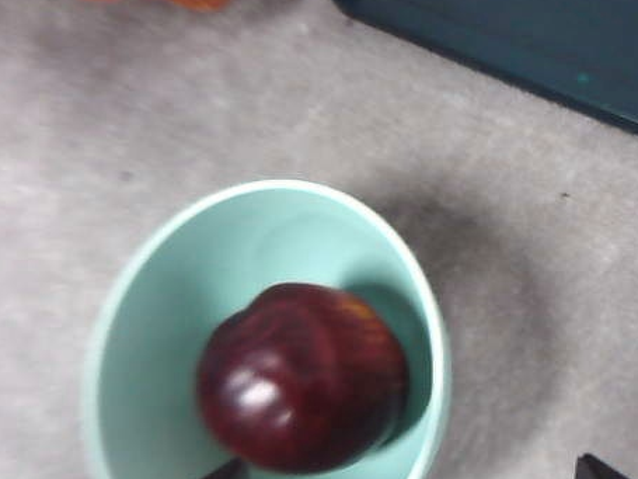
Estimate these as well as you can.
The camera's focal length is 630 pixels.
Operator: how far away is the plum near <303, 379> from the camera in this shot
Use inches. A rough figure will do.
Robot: 7
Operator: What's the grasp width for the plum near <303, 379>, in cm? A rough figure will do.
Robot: 6
